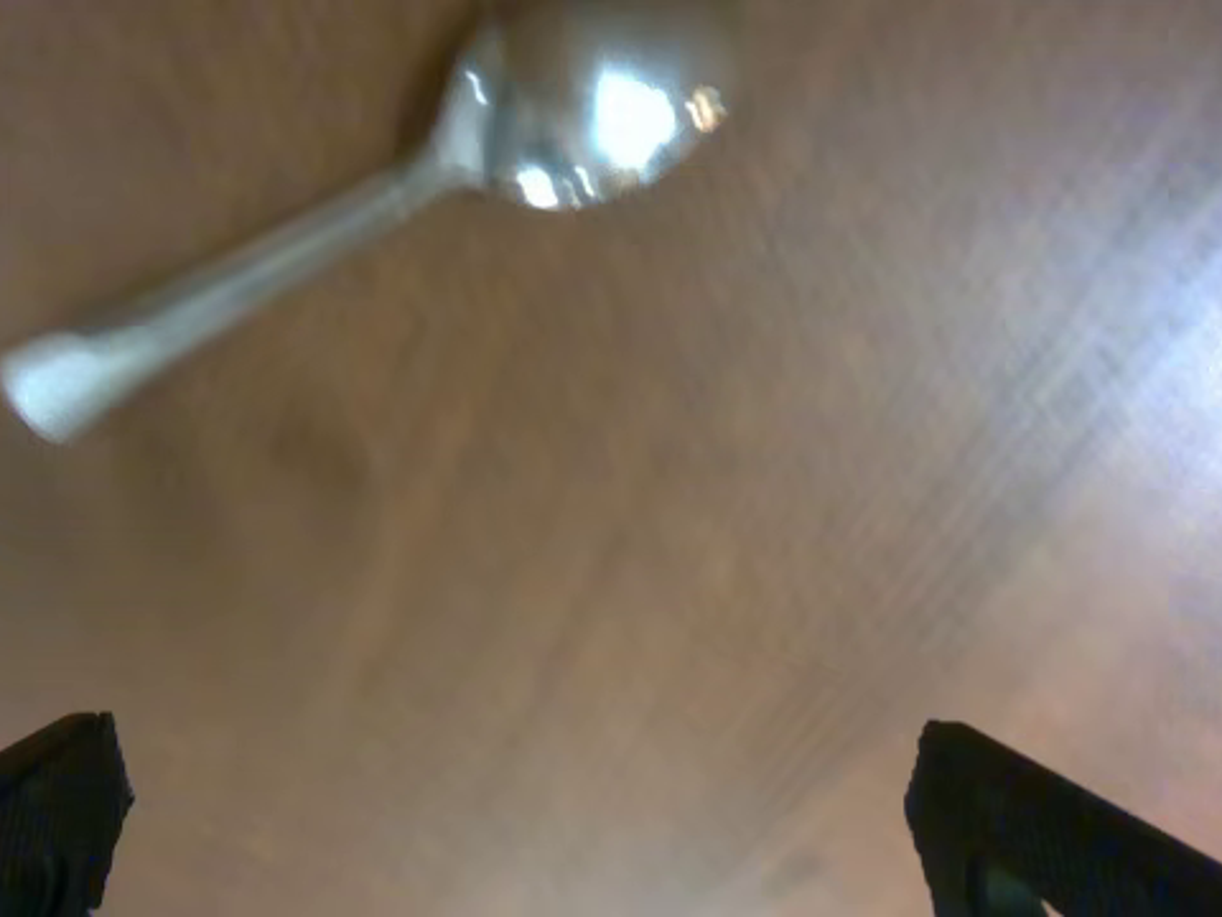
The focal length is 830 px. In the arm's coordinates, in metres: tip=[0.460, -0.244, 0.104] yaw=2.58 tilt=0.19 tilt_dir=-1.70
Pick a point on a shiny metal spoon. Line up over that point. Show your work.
Shiny metal spoon: pixel (586, 92)
Going straight down, the gripper lands at: (548, 487)
Offset right in the image ≈ 0.007 m
Offset up in the image ≈ 0.089 m
Image right, in the arm's axes = (cos(yaw), sin(yaw)) = (cos(2.58), sin(2.58)) = (-0.846, 0.533)
Image up, in the arm's axes = (-sin(yaw), cos(yaw)) = (-0.533, -0.846)
Move = offset right × image right + offset up × image up = 0.007 × (-0.846, 0.533) + 0.089 × (-0.533, -0.846) = (-0.053, -0.072) m
Target = tip + move = (0.460, -0.244) + (-0.053, -0.072) = (0.407, -0.316) m
Distance to move = √((-0.053)² + (-0.072)²) = 0.089 m
Lined up before the move (within 0.02 m)? 0.089 ≥ 0.02, so no
